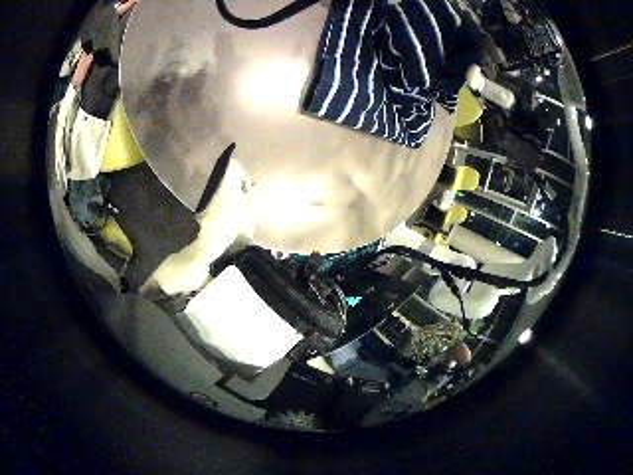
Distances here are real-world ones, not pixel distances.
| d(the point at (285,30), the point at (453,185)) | 3265 millimetres |
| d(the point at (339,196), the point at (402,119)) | 173 millimetres |
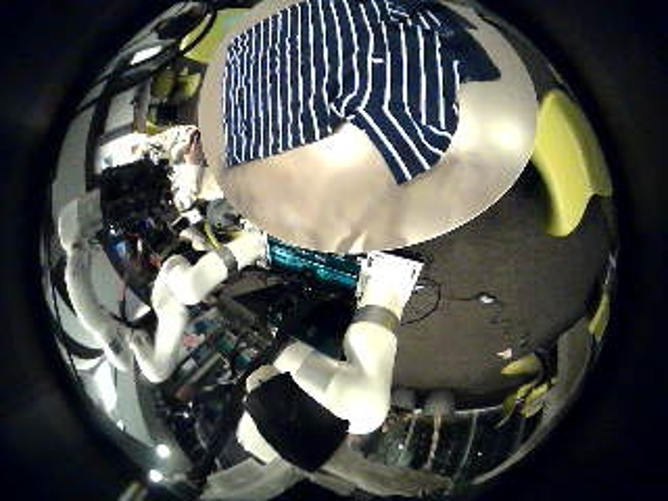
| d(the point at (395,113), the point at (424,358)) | 2142 millimetres |
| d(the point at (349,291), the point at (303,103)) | 471 millimetres |
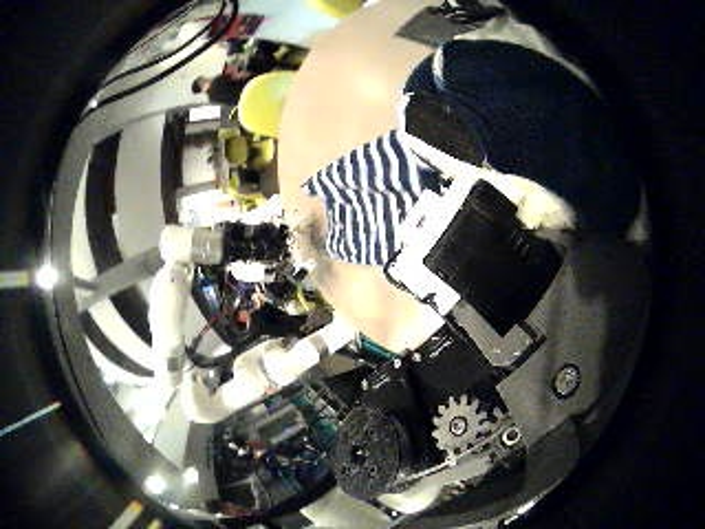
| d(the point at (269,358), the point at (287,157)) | 671 millimetres |
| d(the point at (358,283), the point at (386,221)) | 180 millimetres |
